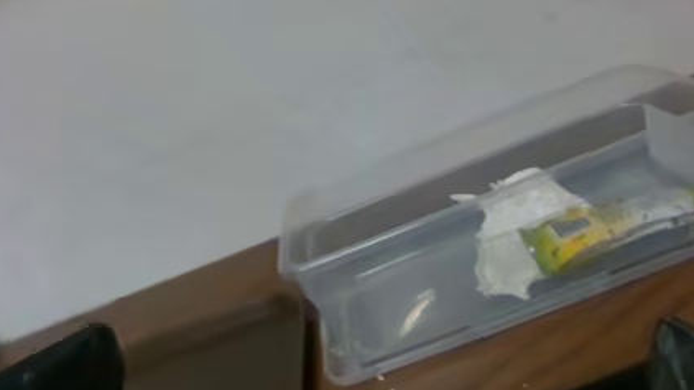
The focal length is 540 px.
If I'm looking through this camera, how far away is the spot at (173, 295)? 24.9 in
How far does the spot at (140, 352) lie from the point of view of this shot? 21.1 in
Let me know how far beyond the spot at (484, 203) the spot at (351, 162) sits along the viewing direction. 6.5 in
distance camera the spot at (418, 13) 22.2 in
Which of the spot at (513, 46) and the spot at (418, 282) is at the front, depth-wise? the spot at (418, 282)
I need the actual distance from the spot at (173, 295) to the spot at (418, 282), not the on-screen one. 12.5 in
